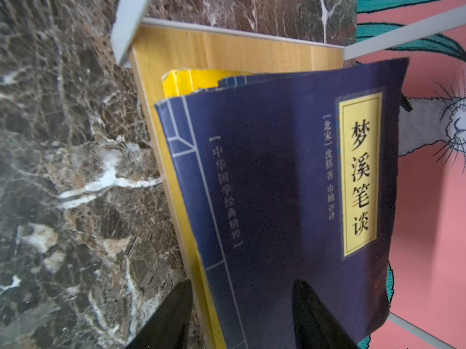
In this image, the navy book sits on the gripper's right.
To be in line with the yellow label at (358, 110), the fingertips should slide seven centimetres to the right.
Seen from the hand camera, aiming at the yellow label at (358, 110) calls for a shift up.
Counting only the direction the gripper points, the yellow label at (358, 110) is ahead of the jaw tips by five centimetres.
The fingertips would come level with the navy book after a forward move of three centimetres.
